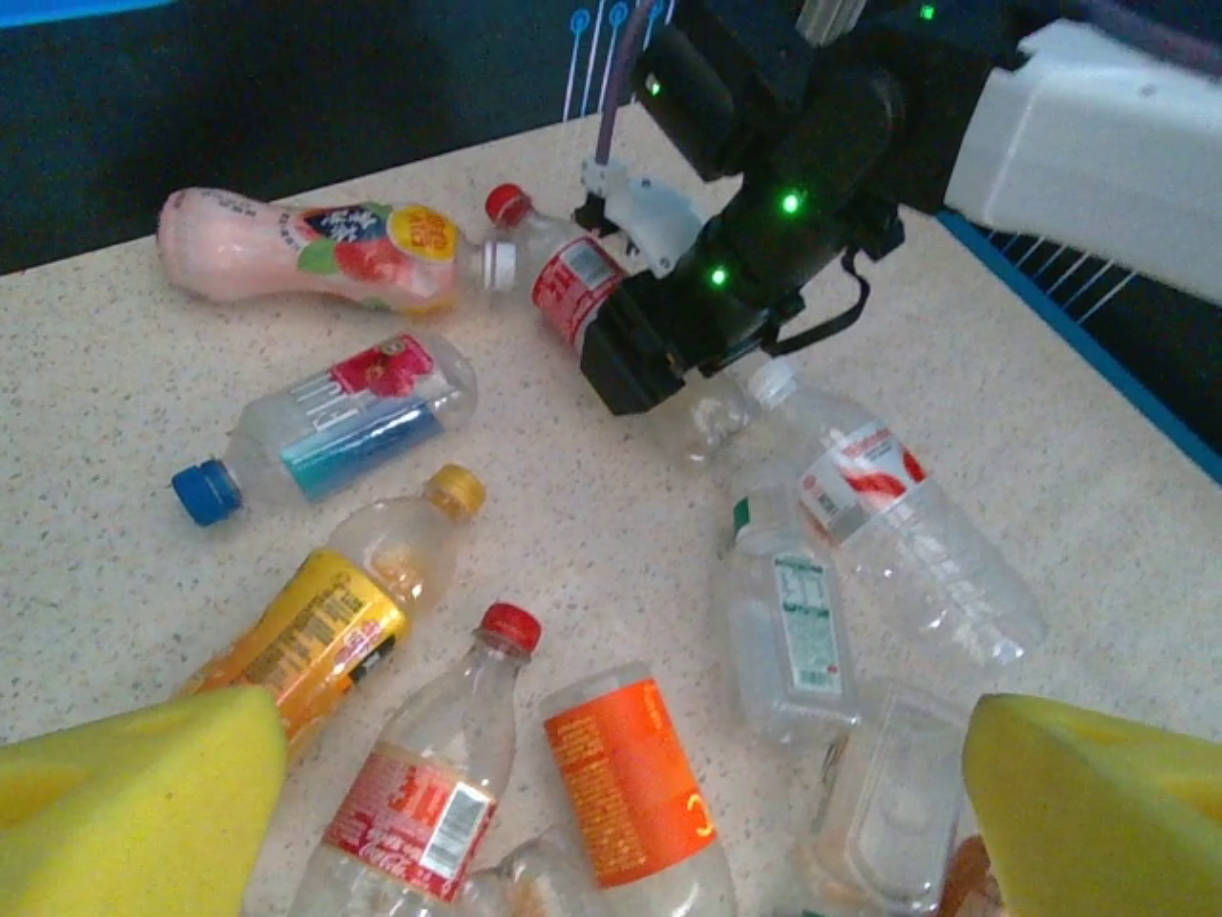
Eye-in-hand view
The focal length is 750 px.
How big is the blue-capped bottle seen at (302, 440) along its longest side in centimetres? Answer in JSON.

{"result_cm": 16.2}

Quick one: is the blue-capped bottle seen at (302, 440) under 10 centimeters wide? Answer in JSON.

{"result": true}

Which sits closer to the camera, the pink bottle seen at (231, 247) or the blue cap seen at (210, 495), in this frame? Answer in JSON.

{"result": "blue cap"}

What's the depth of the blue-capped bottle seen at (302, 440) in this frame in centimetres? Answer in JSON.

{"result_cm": 38.0}

